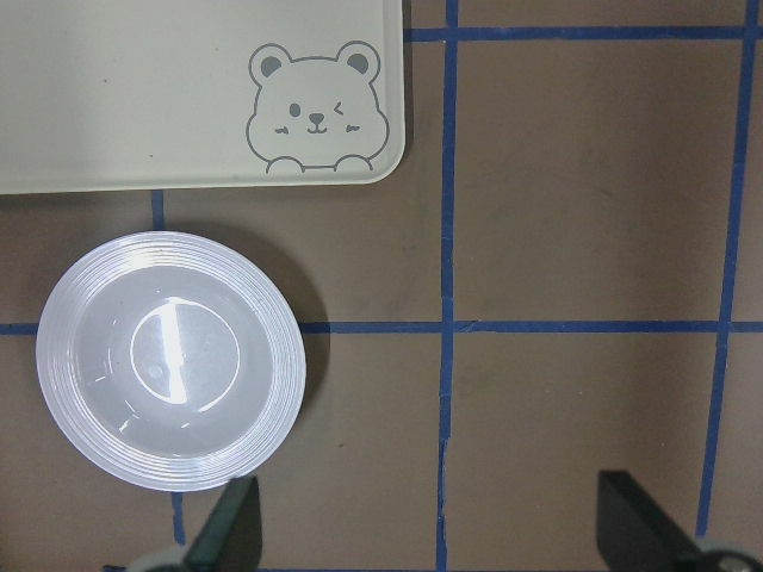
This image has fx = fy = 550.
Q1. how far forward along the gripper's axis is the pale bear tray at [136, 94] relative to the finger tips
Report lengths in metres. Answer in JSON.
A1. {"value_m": 0.305}

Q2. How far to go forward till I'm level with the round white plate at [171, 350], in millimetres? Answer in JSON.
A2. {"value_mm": 320}

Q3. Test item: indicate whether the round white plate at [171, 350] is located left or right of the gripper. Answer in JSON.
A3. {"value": "left"}

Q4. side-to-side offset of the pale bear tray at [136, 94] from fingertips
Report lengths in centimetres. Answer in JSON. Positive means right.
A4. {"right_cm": -21.4}

